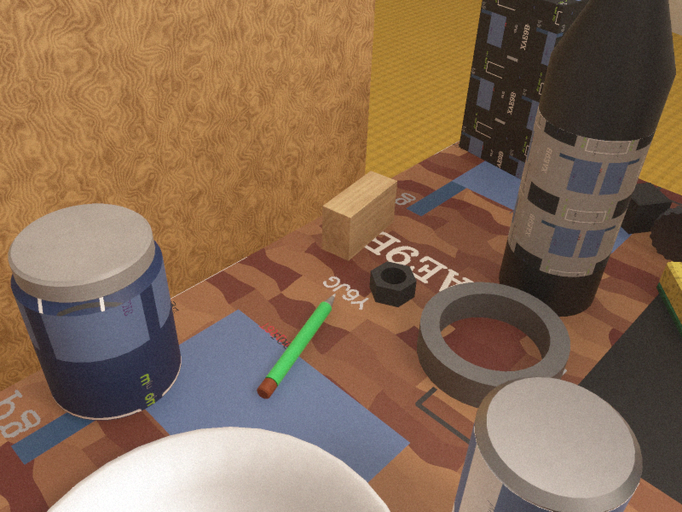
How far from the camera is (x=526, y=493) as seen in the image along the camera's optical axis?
0.24 meters

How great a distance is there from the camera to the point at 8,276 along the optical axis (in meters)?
0.61

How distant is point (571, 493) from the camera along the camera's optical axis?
0.23 m

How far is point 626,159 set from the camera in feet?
1.33

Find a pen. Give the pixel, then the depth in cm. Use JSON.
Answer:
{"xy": [295, 349], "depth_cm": 44.1}

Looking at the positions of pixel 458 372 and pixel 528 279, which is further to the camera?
pixel 528 279

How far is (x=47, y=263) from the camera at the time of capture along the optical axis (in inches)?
13.51

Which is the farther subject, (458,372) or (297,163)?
(297,163)

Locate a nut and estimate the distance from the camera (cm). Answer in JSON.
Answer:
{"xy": [392, 291], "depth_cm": 48.4}

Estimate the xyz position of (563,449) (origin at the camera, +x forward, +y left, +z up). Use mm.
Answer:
(250, -87, -76)

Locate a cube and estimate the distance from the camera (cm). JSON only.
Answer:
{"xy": [644, 208], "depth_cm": 56.2}

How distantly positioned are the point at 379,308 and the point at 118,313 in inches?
8.17

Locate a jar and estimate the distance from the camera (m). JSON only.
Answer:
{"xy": [96, 309], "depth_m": 0.343}

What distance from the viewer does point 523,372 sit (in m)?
0.41

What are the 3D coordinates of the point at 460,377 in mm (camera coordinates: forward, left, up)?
(409, -77, -78)

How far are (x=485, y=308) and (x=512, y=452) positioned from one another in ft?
0.78

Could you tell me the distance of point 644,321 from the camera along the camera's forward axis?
0.49 metres

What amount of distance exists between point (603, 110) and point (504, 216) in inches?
8.50

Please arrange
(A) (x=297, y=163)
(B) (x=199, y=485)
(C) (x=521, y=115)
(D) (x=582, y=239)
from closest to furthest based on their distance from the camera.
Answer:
(B) (x=199, y=485) < (D) (x=582, y=239) < (C) (x=521, y=115) < (A) (x=297, y=163)

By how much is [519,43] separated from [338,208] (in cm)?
24.1

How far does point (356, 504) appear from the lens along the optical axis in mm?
339
